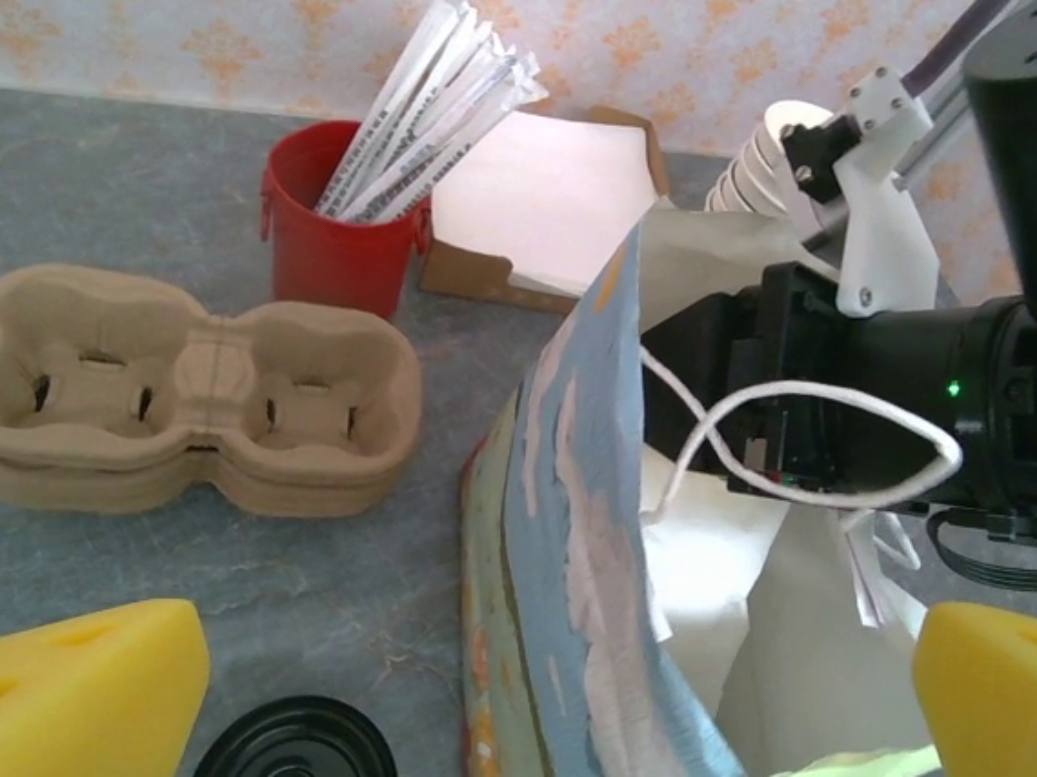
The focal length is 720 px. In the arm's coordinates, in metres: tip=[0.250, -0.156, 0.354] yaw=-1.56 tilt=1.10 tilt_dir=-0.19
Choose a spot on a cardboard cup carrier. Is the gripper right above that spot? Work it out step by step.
Cardboard cup carrier: pixel (197, 390)
Going straight down, the gripper lands: below the picture
Gap right in the picture ~ -0.099 m
Gap up in the picture ~ 0.169 m
Picture right, in the arm's axes = (cos(yaw), sin(yaw)) = (cos(-1.56), sin(-1.56)) = (0.011, -1.000)
Picture up, in the arm's axes = (-sin(yaw), cos(yaw)) = (1.000, 0.011)
Move = gap right * picture right + gap up * picture up = -0.099 * (0.011, -1.000) + 0.169 * (1.000, 0.011) = (0.168, 0.101) m
New position = tip + move = (0.250, -0.156) + (0.168, 0.101) = (0.418, -0.055) m
Distance to move = sqrt(0.168**2 + 0.101**2) = 0.196 m
Lined up (within 0.02 m)? 0.196 >= 0.02, so no
